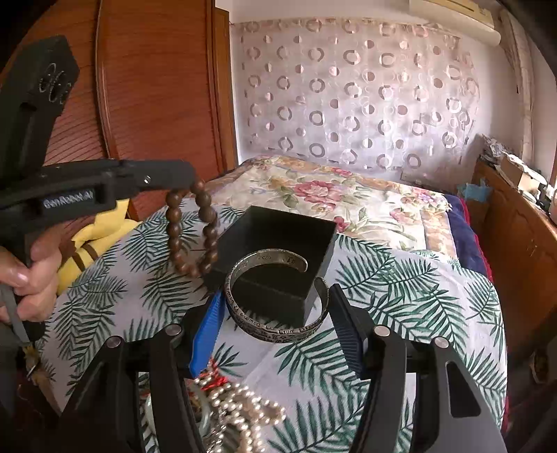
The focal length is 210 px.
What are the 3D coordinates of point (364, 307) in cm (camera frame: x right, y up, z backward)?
(10.2, -8.5, -22.7)

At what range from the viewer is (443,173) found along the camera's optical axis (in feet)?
4.841

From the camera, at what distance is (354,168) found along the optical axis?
190.8 centimetres

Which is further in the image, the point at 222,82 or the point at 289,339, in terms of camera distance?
the point at 222,82

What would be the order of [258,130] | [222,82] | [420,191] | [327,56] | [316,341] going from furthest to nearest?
[258,130] > [222,82] > [327,56] > [420,191] > [316,341]

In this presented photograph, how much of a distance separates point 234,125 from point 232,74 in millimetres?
600

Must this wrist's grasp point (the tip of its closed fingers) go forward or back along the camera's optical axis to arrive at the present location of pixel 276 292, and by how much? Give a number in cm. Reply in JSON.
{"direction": "forward", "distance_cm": 5.7}

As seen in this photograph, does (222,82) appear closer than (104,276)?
No

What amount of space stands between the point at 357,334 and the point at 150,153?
107.8cm

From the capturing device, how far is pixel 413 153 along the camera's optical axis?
60.70 inches

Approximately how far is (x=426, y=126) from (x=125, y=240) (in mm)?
2106

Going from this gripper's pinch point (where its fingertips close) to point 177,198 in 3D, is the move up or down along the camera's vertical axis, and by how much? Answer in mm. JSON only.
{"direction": "up", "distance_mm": 64}

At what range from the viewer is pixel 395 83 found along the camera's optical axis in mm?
1259

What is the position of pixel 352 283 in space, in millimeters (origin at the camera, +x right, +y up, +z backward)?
(96, -61, -258)

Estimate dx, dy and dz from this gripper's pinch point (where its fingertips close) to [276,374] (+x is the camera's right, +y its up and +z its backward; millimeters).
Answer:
(-2, -97, -45)

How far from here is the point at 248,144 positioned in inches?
87.17

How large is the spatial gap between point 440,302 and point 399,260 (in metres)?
0.092

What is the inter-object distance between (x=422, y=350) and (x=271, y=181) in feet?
3.816

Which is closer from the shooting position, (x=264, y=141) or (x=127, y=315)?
(x=127, y=315)

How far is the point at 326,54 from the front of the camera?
135.0cm

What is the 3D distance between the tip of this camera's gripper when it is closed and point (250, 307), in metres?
0.109

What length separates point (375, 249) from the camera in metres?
0.304

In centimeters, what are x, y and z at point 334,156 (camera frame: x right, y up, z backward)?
(54.8, 75.3, -192.7)

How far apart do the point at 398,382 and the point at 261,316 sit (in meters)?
0.195

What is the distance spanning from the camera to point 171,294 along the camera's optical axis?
0.255 metres

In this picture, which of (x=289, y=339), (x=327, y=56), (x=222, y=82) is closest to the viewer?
(x=289, y=339)

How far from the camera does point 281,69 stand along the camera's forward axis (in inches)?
62.60
